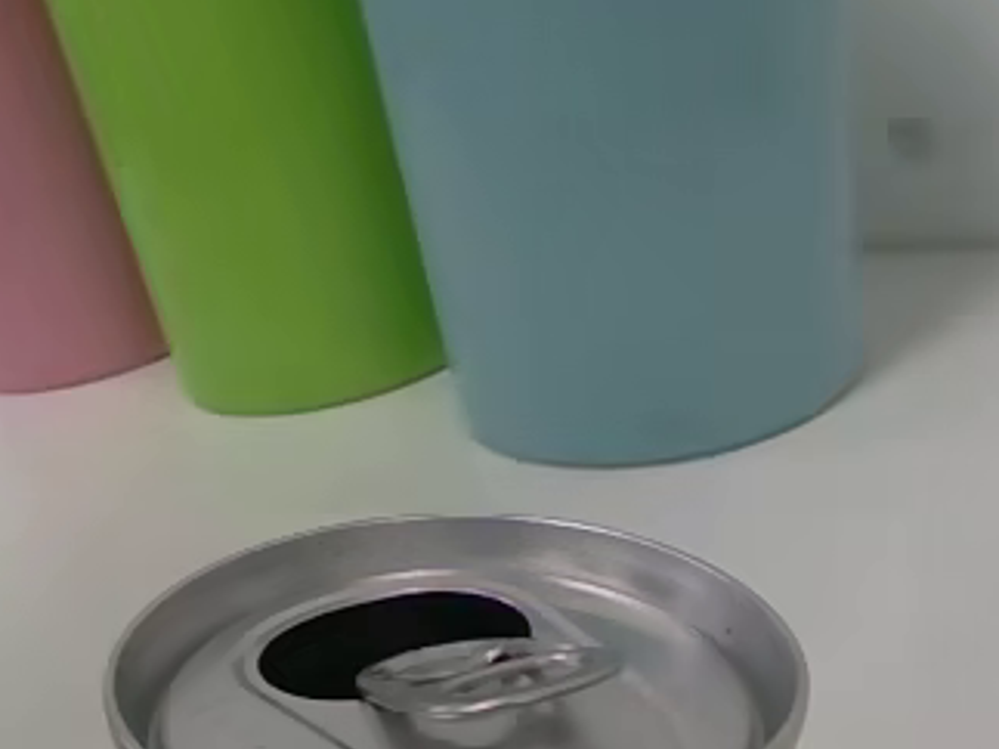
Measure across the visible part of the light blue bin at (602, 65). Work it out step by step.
Actual size ≈ 13.8 cm
Edges: (392, 120), (838, 4)
Size in pixels = √((838 - 392)² + (120 - 4)²) = 461 px
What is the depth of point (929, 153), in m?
0.506
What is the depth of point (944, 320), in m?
0.453
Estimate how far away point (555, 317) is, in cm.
38.1
